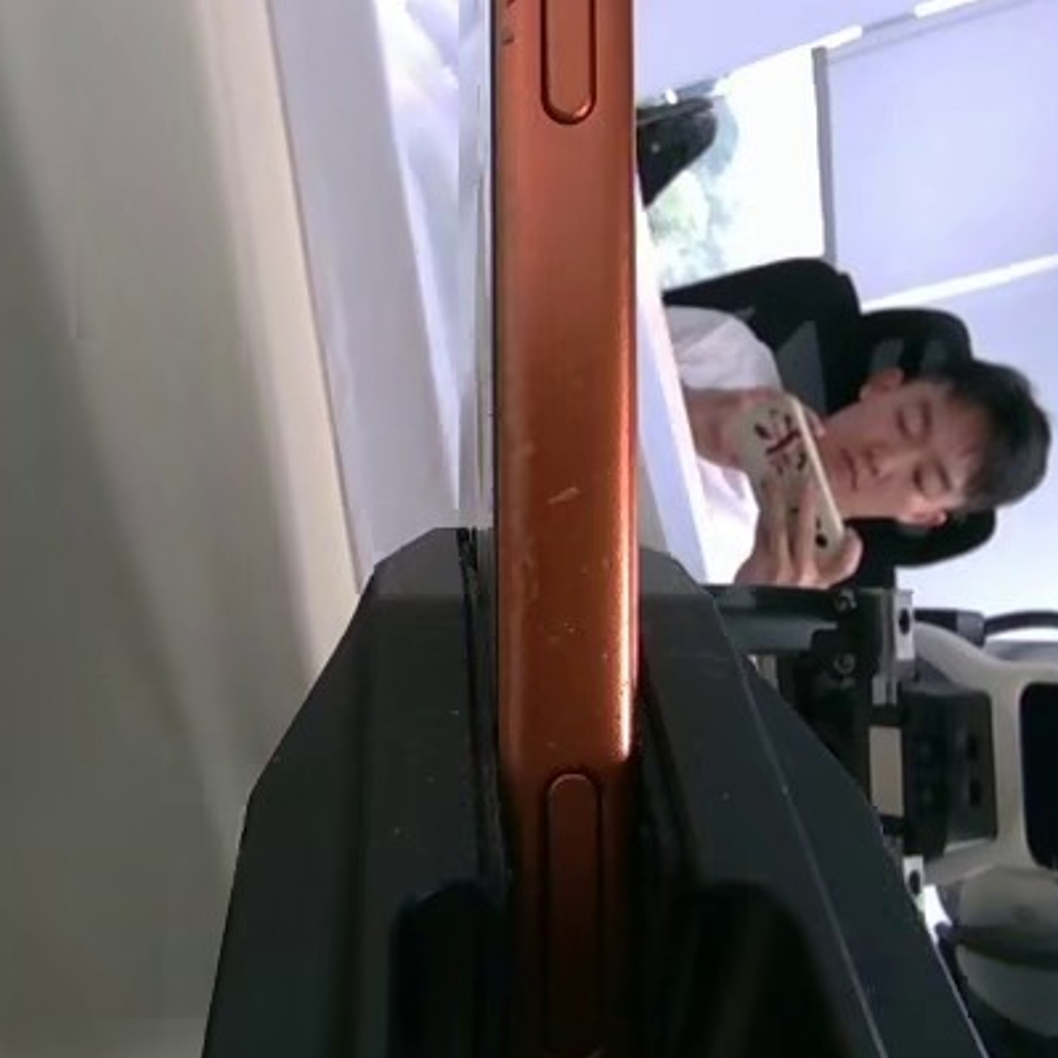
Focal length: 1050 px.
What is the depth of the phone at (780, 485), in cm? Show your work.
Actual size: about 6.1 cm
Edges: (758, 497), (820, 466)
Apparent size = sqrt((820 - 758)^2 + (497 - 466)^2) = 69 px
Depth = focal length * actual size / apparent size = 1050 * 6.1 / 69 = 92.8 cm
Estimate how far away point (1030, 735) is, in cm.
22.4
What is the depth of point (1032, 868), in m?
0.22
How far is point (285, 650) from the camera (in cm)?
16.3
